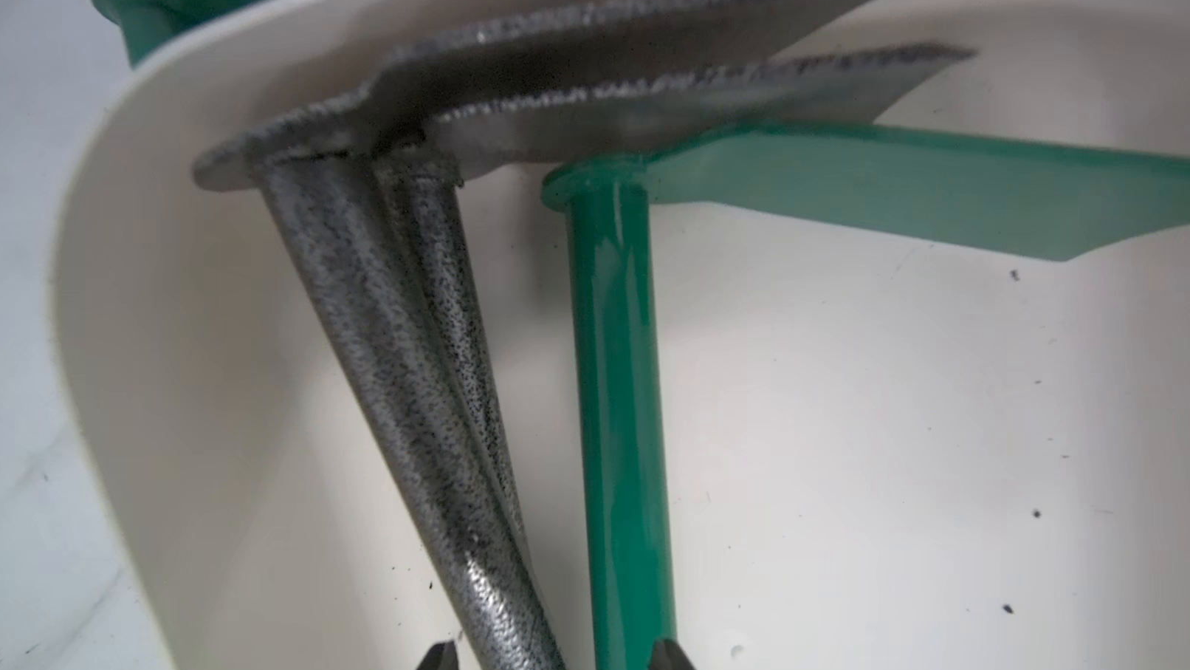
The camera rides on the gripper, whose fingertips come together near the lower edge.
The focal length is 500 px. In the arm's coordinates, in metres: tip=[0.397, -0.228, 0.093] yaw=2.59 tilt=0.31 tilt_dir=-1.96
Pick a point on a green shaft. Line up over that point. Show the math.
Green shaft: pixel (611, 269)
Where the gripper would land: (537, 589)
Offset right in the picture ≈ 0.018 m
Offset up in the picture ≈ 0.071 m
Picture right, in the arm's axes = (cos(yaw), sin(yaw)) = (cos(2.59), sin(2.59)) = (-0.852, 0.524)
Picture up, in the arm's axes = (-sin(yaw), cos(yaw)) = (-0.524, -0.852)
Move = offset right * picture right + offset up * picture up = 0.018 * (-0.852, 0.524) + 0.071 * (-0.524, -0.852) = (-0.053, -0.051) m
New position = tip + move = (0.397, -0.228) + (-0.053, -0.051) = (0.344, -0.279) m
Distance to move = sqrt((-0.053)^2 + (-0.051)^2) = 0.074 m
Lined up before the move (within 0.02 m)? 0.074 >= 0.02, so no
